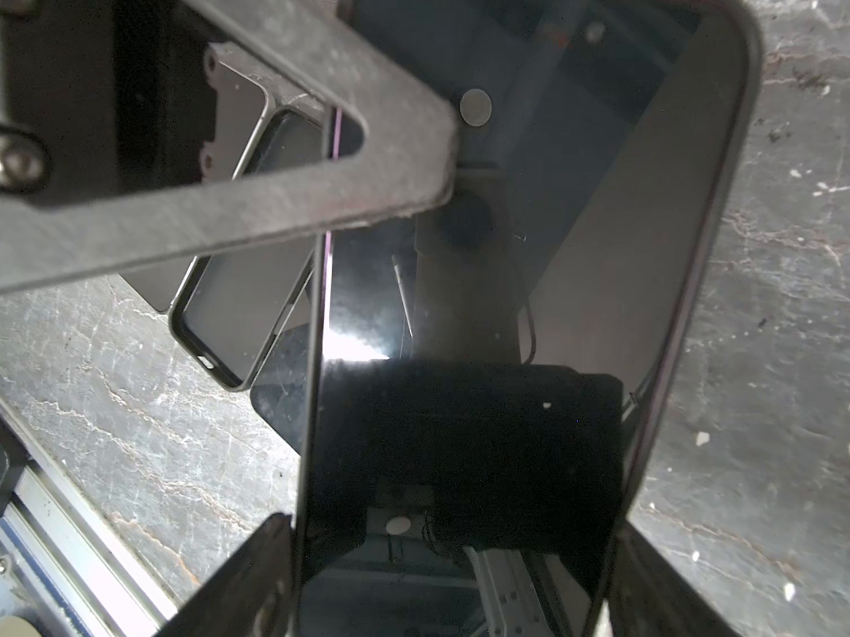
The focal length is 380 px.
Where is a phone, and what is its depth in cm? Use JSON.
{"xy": [624, 72], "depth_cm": 7.1}
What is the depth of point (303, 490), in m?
0.085
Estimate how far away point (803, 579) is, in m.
0.149
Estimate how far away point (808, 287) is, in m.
0.154
